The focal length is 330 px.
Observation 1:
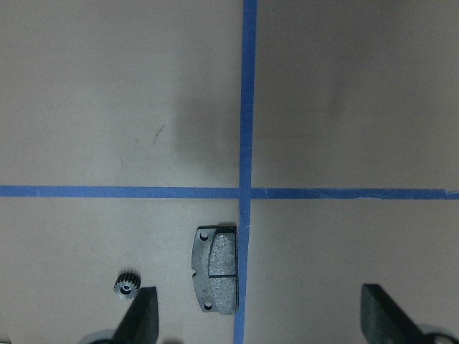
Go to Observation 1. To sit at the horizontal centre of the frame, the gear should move right.
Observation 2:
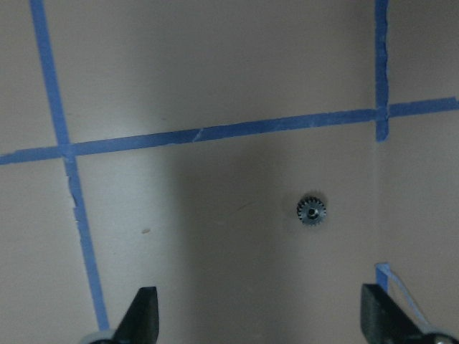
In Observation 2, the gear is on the right.
